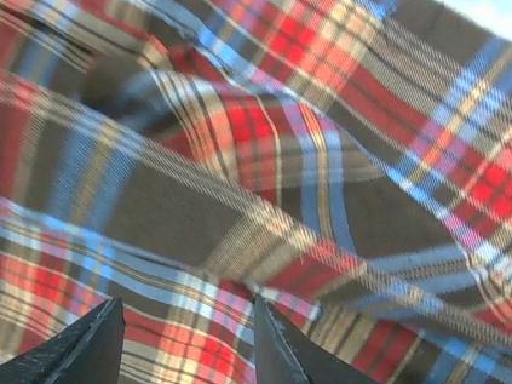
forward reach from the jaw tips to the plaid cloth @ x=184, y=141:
0.100 meters
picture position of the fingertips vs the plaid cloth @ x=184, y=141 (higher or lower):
Lower
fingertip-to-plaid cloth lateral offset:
Left 0.004 meters
